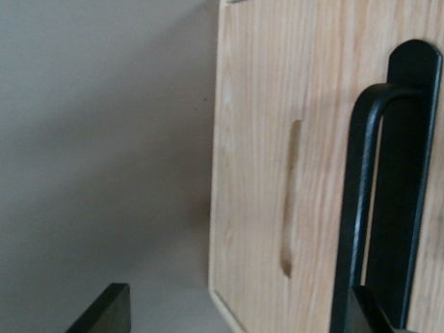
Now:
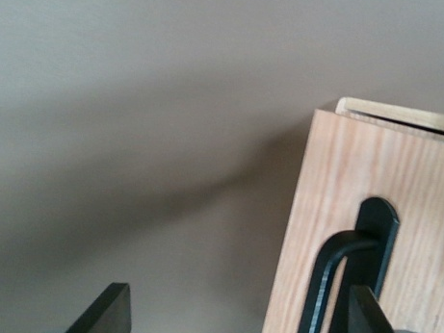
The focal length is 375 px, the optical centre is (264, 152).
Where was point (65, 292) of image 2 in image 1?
out of view
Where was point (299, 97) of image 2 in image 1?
out of view
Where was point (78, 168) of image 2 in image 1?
out of view
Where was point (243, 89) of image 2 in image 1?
out of view
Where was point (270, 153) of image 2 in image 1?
[137, 78]
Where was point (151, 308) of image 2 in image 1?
[15, 297]
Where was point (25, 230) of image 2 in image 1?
out of view
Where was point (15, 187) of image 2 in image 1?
out of view
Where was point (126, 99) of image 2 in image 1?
out of view
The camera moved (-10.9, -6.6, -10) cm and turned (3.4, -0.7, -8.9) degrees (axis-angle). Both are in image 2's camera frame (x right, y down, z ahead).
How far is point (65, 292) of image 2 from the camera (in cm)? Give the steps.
Match in image 1: out of view, so can't triangulate
Estimated depth ≈ 37.9 cm
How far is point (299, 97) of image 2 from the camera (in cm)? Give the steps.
Match in image 1: out of view, so can't triangulate
Estimated depth ≈ 44.6 cm
